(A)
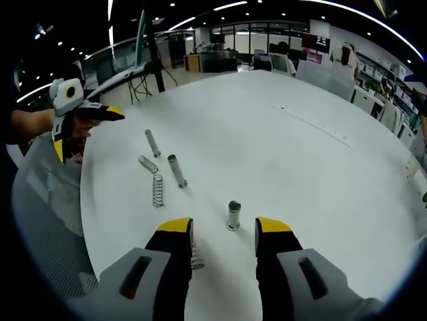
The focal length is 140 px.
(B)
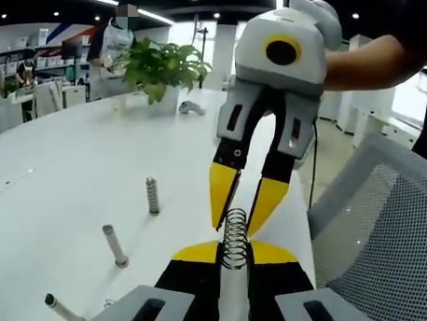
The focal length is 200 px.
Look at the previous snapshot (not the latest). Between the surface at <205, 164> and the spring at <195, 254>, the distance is 14.7 cm.
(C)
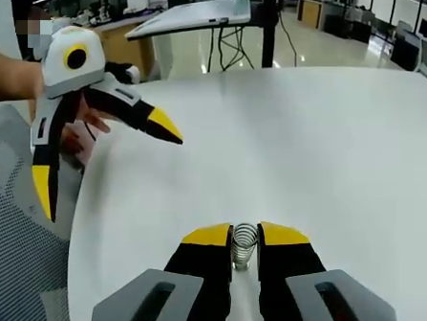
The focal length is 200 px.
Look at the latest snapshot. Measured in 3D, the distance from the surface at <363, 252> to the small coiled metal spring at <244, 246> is 16.4 cm.
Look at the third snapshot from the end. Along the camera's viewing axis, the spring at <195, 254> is 13.6 cm out.
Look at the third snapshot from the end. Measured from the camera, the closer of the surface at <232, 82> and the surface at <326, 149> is the surface at <326, 149>.
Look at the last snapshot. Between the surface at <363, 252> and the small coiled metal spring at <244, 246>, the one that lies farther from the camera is the surface at <363, 252>.
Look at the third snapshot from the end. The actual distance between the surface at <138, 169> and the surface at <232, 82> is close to 59.6 cm.
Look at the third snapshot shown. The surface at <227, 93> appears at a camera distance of 40.0 cm.
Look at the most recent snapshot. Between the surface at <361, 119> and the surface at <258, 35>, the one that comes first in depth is the surface at <361, 119>.
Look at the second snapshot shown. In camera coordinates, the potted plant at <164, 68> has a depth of 68.0 cm.
